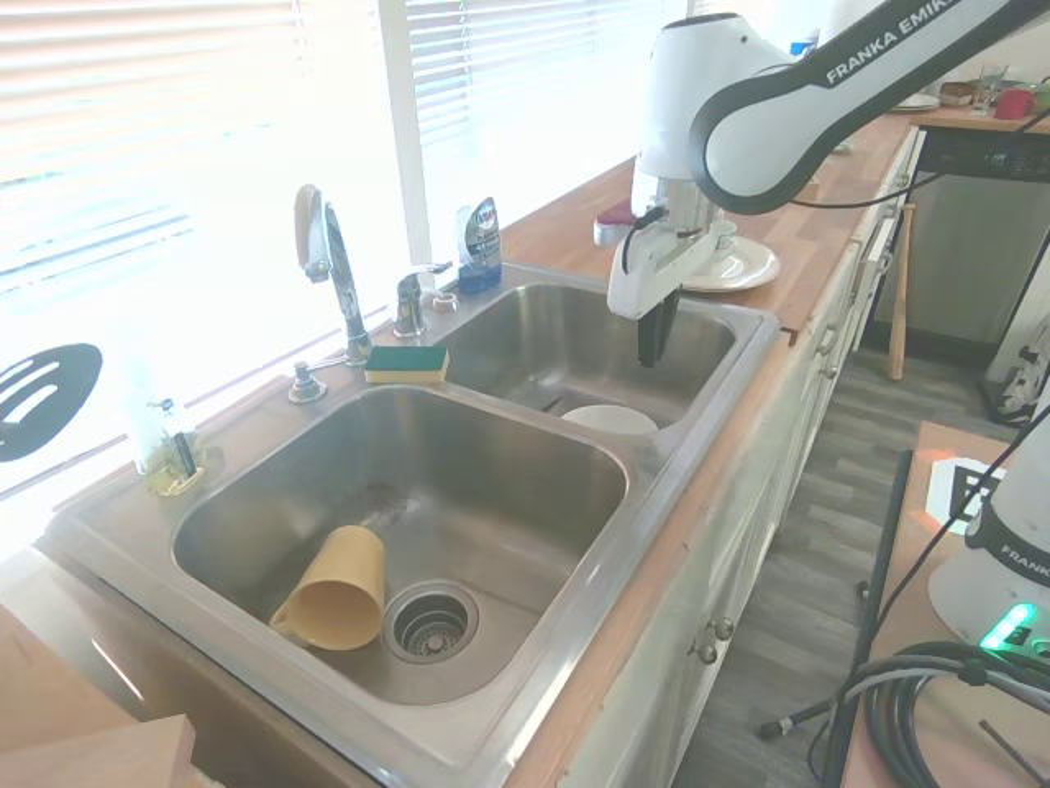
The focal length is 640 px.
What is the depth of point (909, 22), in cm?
41.4
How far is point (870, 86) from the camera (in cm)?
43.7
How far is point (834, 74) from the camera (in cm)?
44.1
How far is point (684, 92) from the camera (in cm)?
55.8
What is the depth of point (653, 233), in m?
0.62
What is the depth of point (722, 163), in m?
0.49
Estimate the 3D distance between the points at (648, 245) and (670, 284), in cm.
8.4
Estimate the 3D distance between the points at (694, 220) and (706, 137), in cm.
13.4
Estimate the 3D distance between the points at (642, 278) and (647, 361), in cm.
15.5
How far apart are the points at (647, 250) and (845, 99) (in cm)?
20.0
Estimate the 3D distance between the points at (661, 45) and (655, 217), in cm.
14.5
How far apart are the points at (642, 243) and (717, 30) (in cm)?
18.2
